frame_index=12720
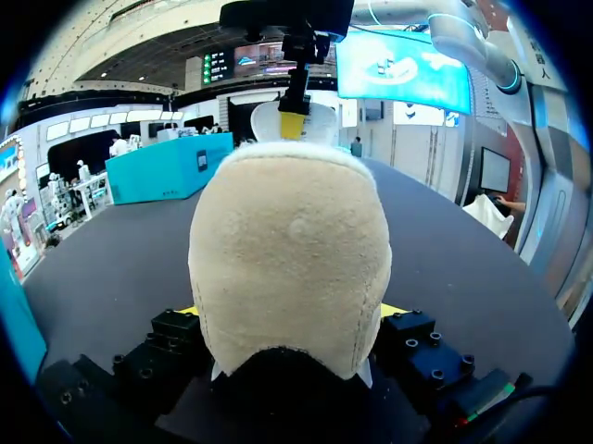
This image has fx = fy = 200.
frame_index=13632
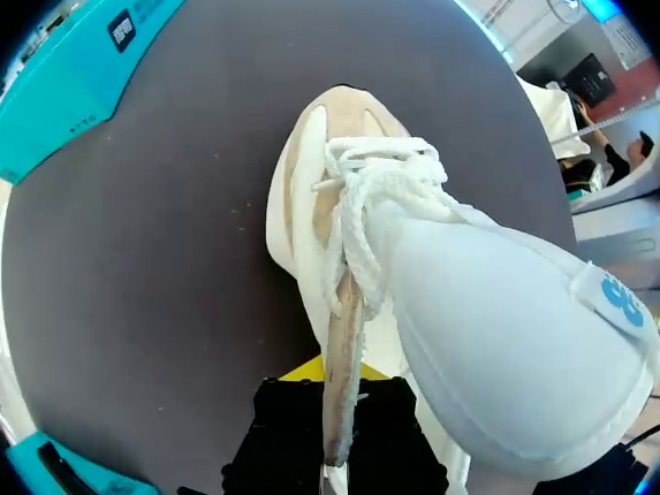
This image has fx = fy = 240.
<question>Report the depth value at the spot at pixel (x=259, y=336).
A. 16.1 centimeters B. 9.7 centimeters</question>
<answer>A. 16.1 centimeters</answer>
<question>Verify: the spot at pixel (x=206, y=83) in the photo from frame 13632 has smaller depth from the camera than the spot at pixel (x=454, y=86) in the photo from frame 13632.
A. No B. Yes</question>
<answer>B. Yes</answer>
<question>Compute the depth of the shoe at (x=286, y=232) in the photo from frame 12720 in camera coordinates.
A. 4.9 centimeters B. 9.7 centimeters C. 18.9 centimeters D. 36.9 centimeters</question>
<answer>A. 4.9 centimeters</answer>
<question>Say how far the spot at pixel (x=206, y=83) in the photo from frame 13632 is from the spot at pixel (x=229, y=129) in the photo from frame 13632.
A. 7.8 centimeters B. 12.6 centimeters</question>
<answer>A. 7.8 centimeters</answer>
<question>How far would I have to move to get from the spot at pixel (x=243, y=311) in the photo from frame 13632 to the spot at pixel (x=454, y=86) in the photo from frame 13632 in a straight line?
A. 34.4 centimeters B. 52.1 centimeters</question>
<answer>A. 34.4 centimeters</answer>
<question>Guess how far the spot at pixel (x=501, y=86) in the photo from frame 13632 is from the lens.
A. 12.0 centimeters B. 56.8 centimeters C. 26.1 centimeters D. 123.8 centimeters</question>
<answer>C. 26.1 centimeters</answer>
